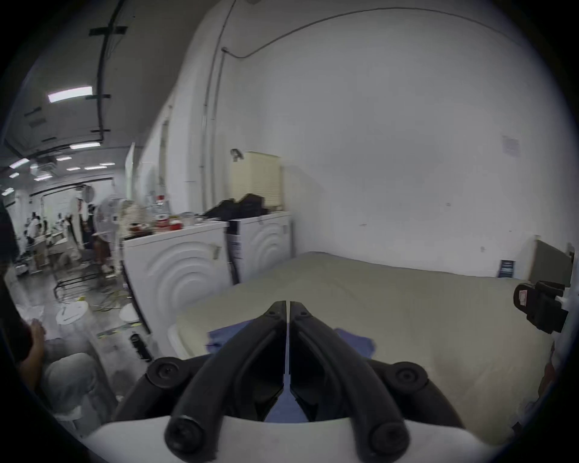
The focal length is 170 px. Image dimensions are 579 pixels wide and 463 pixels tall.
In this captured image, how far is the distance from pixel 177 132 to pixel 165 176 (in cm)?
66.1

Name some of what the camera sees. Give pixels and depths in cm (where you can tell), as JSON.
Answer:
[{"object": "person", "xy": [62, 375]}, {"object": "shirt", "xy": [354, 340], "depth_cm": 46.3}]

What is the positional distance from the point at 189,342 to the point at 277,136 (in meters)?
1.695

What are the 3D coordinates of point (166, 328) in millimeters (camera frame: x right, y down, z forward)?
(-608, 473, 609)

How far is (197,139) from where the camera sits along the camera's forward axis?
1466 mm

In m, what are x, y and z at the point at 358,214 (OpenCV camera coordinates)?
(0.513, -0.132, 1.217)

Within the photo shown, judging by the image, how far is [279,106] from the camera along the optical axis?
4.617 feet

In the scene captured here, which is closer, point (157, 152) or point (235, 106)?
point (235, 106)

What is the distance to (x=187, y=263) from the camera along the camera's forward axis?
2.400 ft

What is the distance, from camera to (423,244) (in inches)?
37.67

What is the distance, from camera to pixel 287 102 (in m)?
1.352

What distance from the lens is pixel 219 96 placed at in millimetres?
1508

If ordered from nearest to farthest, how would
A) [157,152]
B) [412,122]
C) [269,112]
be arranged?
[412,122], [269,112], [157,152]

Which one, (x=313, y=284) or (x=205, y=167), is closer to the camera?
(x=313, y=284)

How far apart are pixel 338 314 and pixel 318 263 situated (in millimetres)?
560

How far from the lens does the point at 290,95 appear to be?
4.312 feet

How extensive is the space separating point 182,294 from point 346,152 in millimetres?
1410

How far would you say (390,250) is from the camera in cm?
110.9
